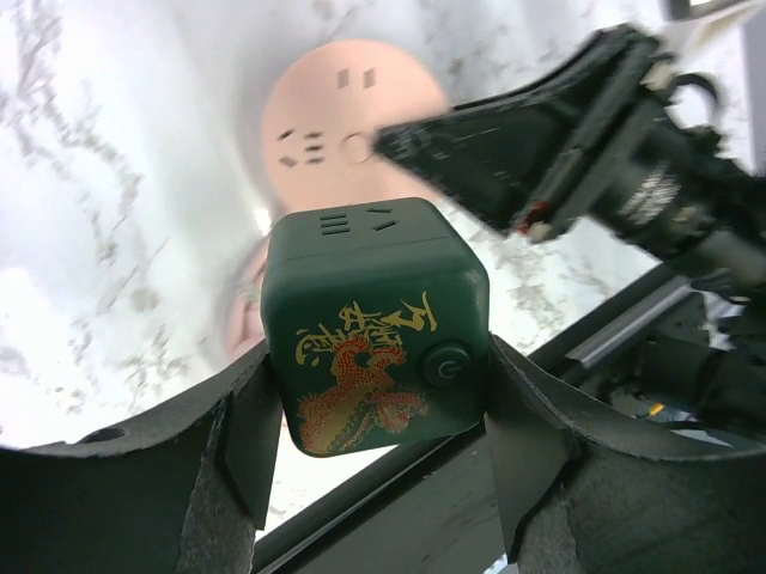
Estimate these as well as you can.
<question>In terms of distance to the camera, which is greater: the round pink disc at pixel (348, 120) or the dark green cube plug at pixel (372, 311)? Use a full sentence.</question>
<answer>From the camera's viewpoint, the farther of the round pink disc at pixel (348, 120) and the dark green cube plug at pixel (372, 311) is the round pink disc.</answer>
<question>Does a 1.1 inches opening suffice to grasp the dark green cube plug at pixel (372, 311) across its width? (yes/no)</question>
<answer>no</answer>
